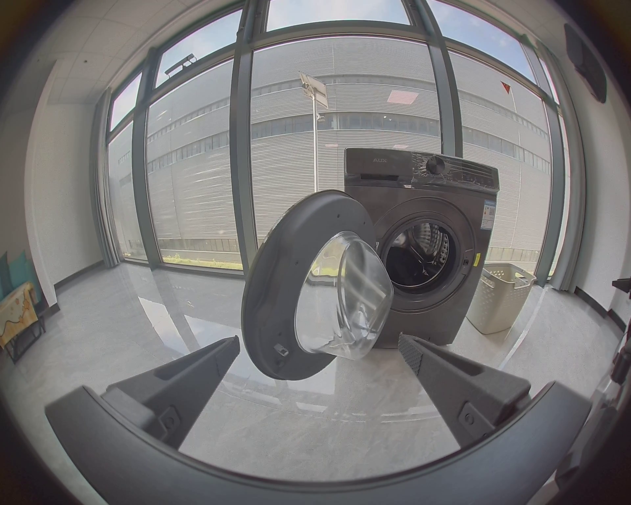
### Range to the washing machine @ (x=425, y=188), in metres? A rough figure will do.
0.46

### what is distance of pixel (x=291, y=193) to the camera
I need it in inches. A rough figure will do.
47

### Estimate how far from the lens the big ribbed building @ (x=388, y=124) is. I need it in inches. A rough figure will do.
36

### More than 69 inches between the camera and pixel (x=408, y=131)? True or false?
false

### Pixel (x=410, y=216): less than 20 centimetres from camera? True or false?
false

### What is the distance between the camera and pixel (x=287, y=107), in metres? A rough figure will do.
0.97

